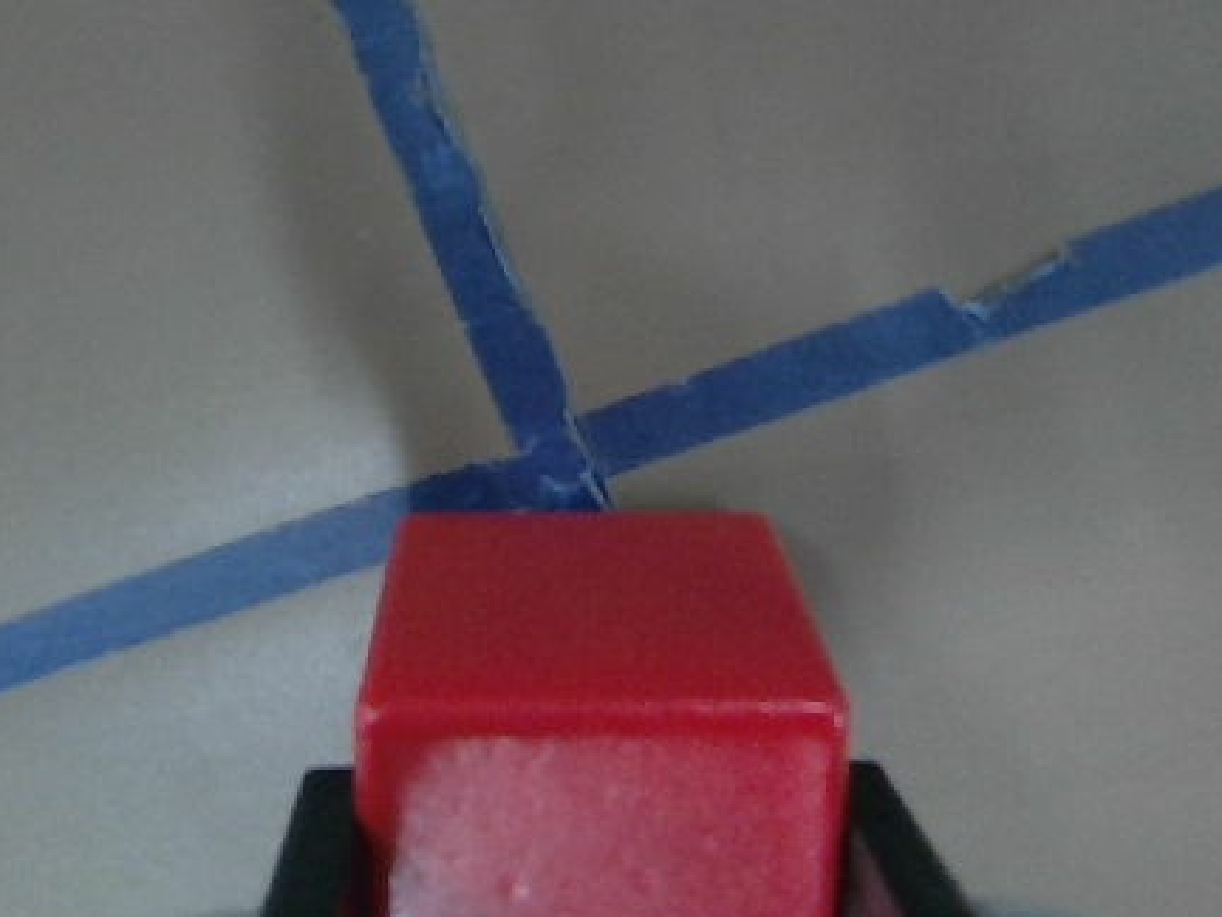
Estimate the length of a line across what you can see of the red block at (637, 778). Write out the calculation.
True span ≈ 4.9 cm
Endpoints: (357, 778), (844, 778)
Apparent span = 844 − 357 = 487 px
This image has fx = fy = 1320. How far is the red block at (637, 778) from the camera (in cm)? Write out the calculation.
Depth = focal length × true span ÷ apparent span = 1320 × 4.9 ÷ 487 = 13.3 cm
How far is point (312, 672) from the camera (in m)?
0.19
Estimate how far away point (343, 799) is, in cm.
14.6
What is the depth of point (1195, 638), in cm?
18.1
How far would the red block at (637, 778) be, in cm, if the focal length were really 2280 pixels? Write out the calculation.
Depth = focal length × true span ÷ apparent span = 2280 × 4.9 ÷ 487 = 22.9 cm
